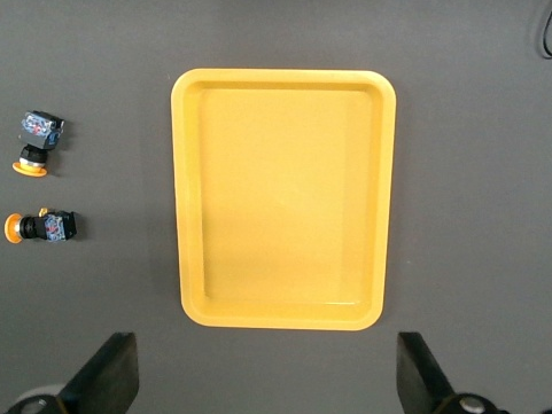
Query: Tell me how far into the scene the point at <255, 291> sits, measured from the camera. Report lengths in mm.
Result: Approx. 614 millimetres
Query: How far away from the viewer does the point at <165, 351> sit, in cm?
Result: Approx. 65.2 centimetres
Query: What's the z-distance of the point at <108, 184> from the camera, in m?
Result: Approx. 0.592 metres
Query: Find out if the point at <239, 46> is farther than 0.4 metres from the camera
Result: Yes
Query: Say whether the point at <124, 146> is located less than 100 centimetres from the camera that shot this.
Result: Yes
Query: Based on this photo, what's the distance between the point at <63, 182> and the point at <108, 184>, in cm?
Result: Approx. 6.2 centimetres
